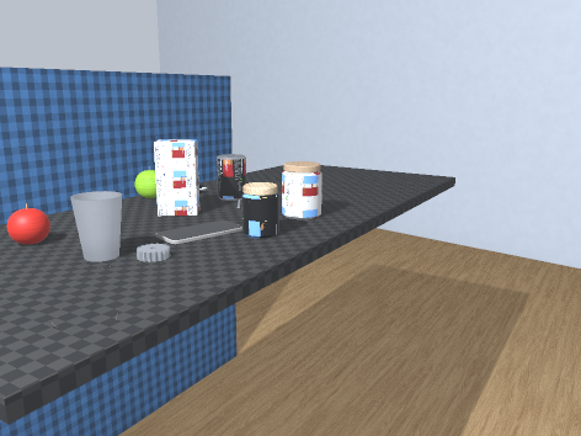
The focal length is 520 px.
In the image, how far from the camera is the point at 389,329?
2.686 meters

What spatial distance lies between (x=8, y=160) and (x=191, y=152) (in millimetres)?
604

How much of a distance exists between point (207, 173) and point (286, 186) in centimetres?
101.0

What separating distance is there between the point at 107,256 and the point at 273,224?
0.303 metres

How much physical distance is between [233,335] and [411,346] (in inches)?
33.83

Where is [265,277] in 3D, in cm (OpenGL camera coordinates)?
(-4.0, -9.4, -82.0)

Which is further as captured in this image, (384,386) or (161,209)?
(384,386)

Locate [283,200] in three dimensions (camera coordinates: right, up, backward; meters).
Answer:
(-0.015, 0.039, -1.143)

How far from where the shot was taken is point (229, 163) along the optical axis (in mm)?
1298

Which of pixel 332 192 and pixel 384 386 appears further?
pixel 384 386

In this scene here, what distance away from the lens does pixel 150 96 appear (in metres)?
1.783

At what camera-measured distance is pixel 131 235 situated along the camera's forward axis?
3.295ft

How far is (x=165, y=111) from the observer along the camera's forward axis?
1.848 metres

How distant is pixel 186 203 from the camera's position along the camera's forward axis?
115.7 cm

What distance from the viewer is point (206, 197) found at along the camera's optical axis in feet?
4.463

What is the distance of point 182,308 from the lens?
673 millimetres

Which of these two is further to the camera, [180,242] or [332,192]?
[332,192]
